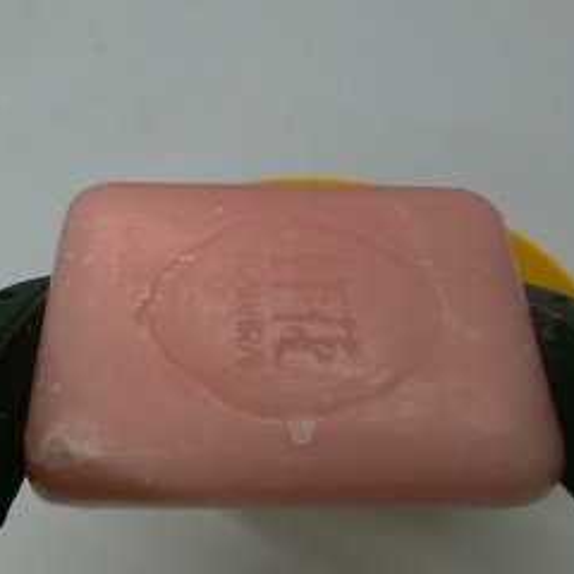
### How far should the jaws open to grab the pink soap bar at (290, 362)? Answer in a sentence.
It measures about 4.8 cm.

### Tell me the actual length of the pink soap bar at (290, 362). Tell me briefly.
7.2 cm or so.

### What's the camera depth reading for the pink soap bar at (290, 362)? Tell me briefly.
Depth: 7.2 cm.

